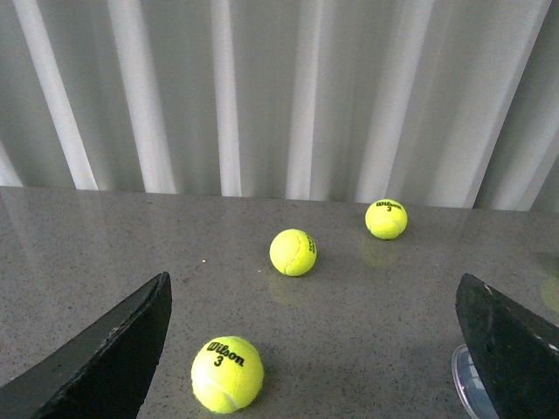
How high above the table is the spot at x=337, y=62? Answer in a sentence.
Its height is 268 mm.
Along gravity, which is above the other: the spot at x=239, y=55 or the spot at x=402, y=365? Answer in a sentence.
The spot at x=239, y=55 is higher.
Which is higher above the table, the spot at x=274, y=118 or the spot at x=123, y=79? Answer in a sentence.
The spot at x=123, y=79 is higher.
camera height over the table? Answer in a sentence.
It's 337 mm up.
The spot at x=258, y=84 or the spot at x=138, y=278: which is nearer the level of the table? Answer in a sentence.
It's the spot at x=138, y=278.
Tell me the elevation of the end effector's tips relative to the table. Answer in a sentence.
The drop is 268 mm.
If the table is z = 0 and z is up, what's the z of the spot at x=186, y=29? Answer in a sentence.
Its height is 302 mm.
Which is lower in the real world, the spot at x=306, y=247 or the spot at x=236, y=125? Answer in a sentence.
It's the spot at x=306, y=247.
